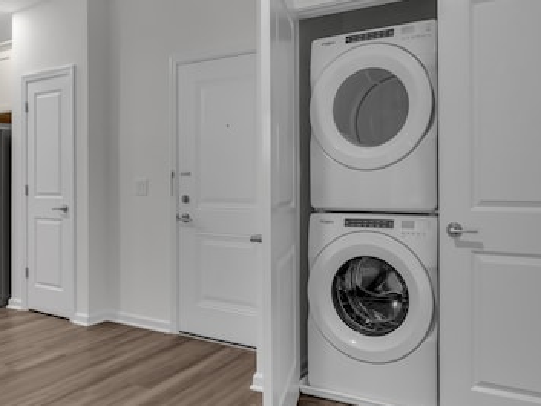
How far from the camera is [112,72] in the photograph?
3.75m

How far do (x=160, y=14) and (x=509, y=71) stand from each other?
2.56 meters

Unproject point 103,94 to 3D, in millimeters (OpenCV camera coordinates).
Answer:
(-1322, -866, 3726)

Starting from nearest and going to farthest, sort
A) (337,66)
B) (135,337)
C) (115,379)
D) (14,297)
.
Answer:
(337,66) < (115,379) < (135,337) < (14,297)

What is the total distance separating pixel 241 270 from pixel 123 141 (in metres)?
1.46

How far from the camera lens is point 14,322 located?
3.79 metres

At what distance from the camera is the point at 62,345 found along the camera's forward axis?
3244mm

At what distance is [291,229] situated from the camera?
225cm

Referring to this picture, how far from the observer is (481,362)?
195cm

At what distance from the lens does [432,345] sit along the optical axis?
2092 millimetres

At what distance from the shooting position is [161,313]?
356 centimetres

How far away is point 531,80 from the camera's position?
5.94ft

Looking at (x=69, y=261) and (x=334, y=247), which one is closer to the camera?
(x=334, y=247)

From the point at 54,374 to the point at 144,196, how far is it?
137cm

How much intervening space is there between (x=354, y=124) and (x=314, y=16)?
596mm

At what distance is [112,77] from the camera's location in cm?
375

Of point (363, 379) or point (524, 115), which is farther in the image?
point (363, 379)

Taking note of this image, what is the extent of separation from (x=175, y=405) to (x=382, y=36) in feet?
6.63

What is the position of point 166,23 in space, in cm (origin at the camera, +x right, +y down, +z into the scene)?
(-77, -132, 343)

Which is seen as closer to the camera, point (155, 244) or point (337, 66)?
point (337, 66)

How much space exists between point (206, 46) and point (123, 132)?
1.02 m

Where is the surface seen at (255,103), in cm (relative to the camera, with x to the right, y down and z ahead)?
(-10, -65, 305)

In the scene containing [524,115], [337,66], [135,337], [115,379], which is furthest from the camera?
[135,337]
